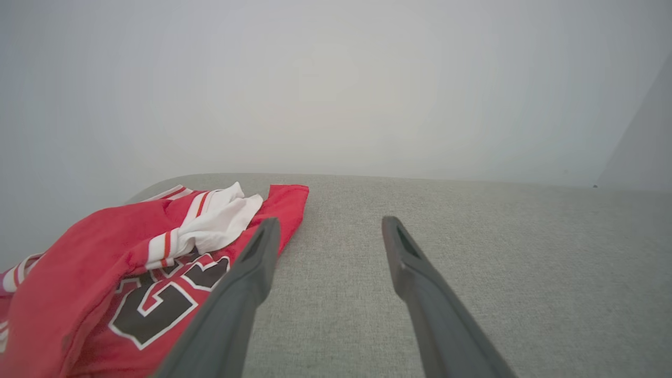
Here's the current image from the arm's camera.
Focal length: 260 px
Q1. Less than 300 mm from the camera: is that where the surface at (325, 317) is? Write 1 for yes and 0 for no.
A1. 1

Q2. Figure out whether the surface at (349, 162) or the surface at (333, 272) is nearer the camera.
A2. The surface at (333, 272).

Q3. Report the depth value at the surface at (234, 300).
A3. 70 mm.

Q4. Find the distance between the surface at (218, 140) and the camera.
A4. 605 mm.

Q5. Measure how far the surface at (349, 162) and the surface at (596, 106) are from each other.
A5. 574 mm.

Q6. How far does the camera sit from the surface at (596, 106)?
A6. 550 mm.

